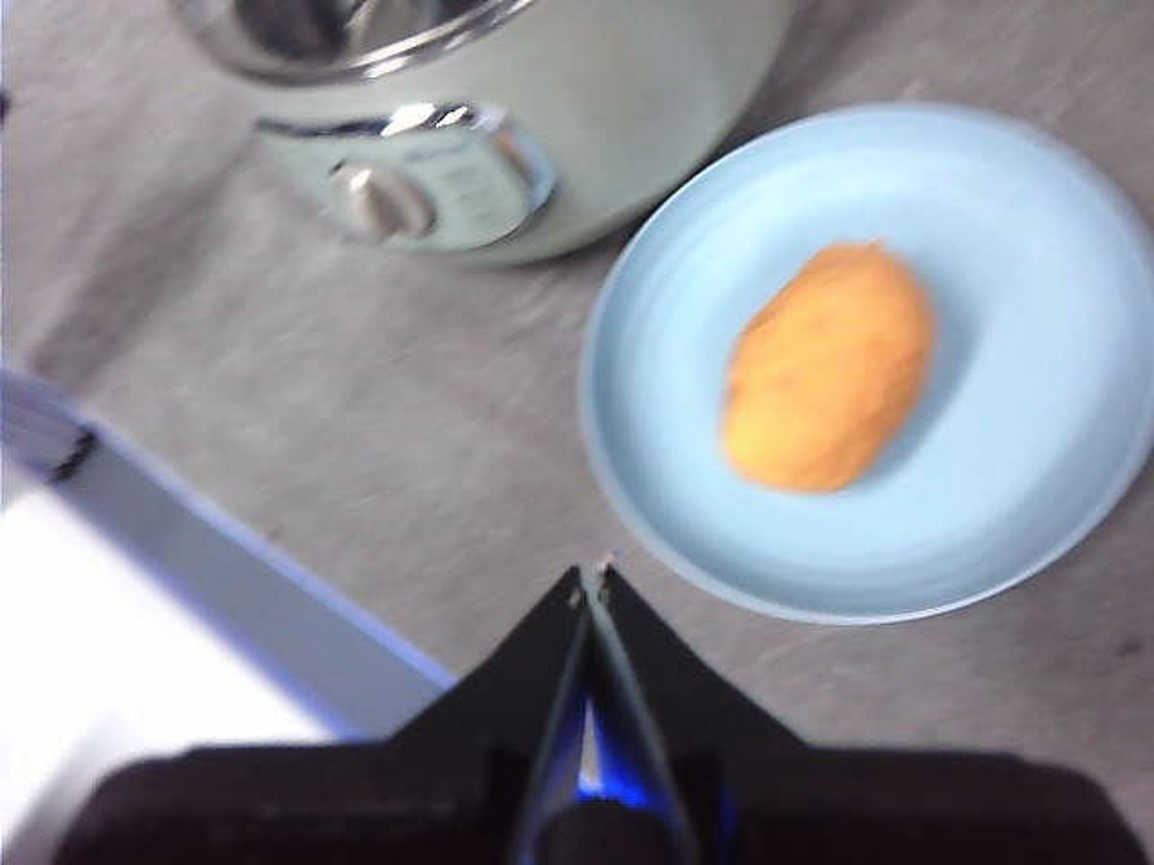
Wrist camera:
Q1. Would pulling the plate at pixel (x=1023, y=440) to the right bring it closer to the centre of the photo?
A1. no

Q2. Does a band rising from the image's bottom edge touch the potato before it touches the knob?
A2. yes

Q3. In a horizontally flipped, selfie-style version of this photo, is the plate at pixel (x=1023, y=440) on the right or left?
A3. left

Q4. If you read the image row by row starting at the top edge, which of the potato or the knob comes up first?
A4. the knob

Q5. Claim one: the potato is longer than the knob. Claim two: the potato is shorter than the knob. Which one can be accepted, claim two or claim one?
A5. claim one

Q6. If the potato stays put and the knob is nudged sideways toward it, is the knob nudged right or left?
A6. right

